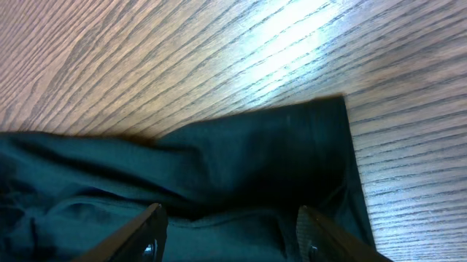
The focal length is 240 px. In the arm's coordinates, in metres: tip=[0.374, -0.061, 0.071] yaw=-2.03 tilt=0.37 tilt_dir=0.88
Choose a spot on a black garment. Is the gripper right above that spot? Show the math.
Black garment: at (249, 164)
Spot straight below the gripper: (271, 145)
Gap right in the picture ≈ -0.016 m
Gap up in the picture ≈ -0.018 m
Picture right, in the arm's axes = (cos(yaw), sin(yaw)) = (cos(-2.03), sin(-2.03)) = (-0.443, -0.896)
Picture up, in the arm's axes = (-sin(yaw), cos(yaw)) = (0.896, -0.443)
Move = gap right * picture right + gap up * picture up = -0.016 * (-0.443, -0.896) + (-0.018) * (0.896, -0.443) = (-0.009, 0.022) m
Target = tip + move = (0.374, -0.061) + (-0.009, 0.022) = (0.365, -0.039) m
Length of the move = sqrt((-0.009)^2 + 0.022^2) = 0.024 m
Lined up (within 0.02 m)? 0.024 >= 0.02, so no
